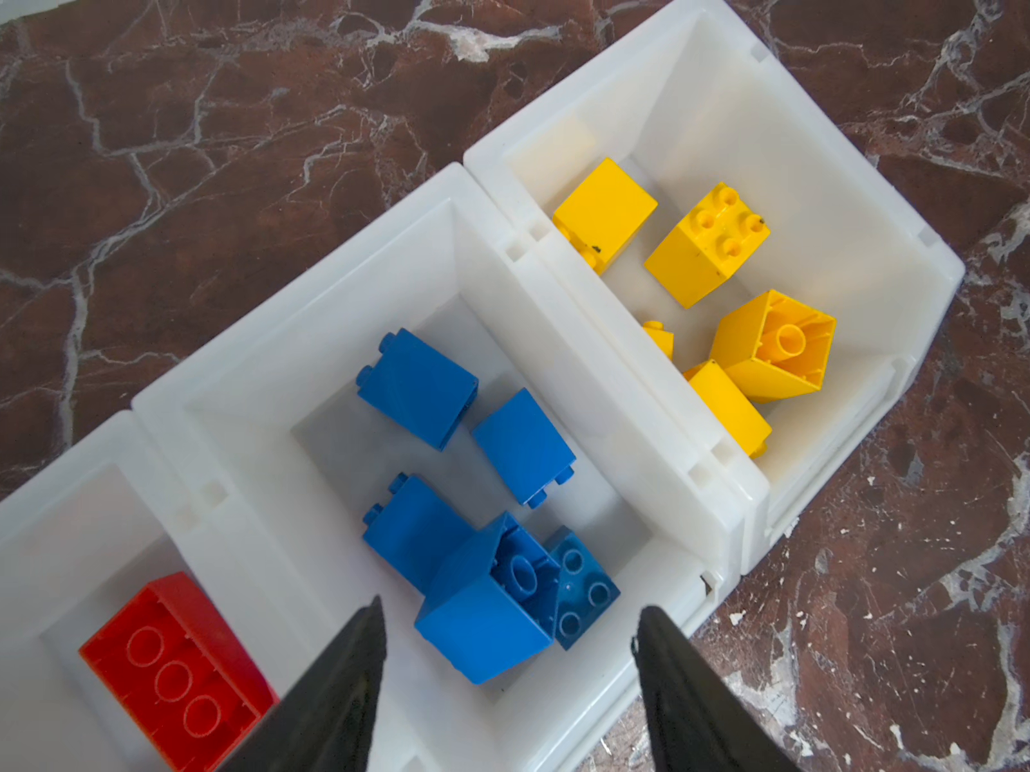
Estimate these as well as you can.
Looking at the blue lego at column 416, row 384, how wide is it, in cm?
roughly 4.0 cm
How far back from the lens is the blue lego at column 416, row 384, in cm?
roughly 17.7 cm
I need the actual distance from the white three-bay bin at column 227, row 484 to the red lego at column 167, row 655, not the on-screen one. Report lengths in cm.
roughly 9.5 cm
Tell me the distance from the camera to the red lego at column 167, row 655. Report lengths in cm.
roughly 16.3 cm
